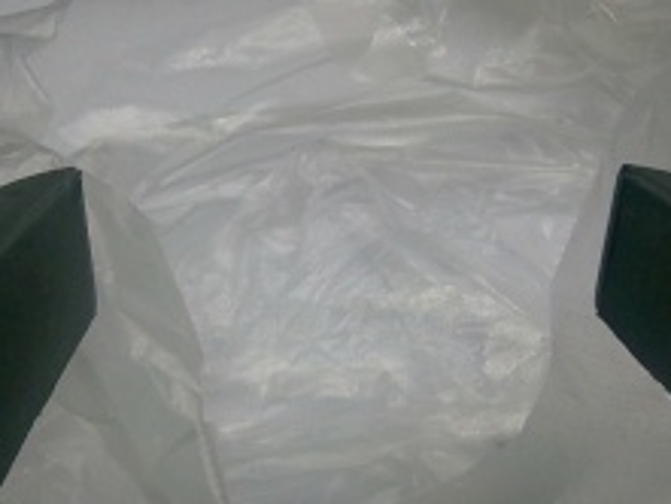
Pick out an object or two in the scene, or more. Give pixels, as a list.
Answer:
- clear plastic bag (344, 247)

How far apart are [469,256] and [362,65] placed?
7.9cm

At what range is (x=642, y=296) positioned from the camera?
10.0 centimetres

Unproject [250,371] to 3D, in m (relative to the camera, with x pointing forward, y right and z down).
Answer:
(0.197, -0.025, 0.035)

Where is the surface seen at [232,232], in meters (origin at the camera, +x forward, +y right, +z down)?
(0.241, -0.038, -0.007)

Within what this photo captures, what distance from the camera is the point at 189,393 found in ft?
0.61

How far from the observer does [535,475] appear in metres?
0.18

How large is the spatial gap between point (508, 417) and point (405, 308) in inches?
1.90

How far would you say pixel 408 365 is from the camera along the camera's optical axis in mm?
203

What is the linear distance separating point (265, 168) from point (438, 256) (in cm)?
7.6

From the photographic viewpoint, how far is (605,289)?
0.353ft

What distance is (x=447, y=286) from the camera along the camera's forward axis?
0.23 metres

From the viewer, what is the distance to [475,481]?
6.85 inches

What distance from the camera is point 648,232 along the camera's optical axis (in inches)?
3.82

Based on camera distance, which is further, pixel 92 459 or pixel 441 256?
pixel 441 256

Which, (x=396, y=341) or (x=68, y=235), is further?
(x=396, y=341)

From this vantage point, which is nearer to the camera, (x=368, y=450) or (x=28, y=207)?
(x=28, y=207)

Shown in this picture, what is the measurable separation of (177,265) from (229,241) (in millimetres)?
22
